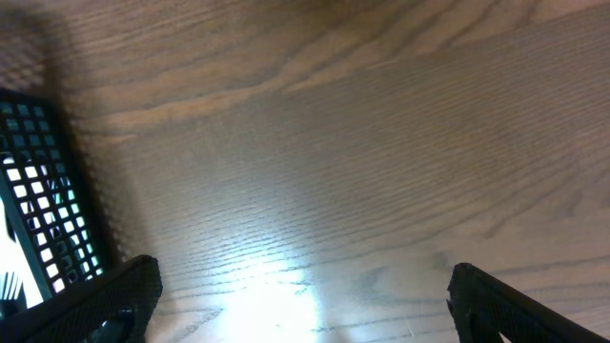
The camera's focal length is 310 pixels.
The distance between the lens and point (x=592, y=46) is ten inches.
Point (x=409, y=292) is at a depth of twelve inches.
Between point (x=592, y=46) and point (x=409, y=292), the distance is eleven inches.
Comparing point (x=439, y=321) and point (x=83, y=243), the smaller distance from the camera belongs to point (x=83, y=243).
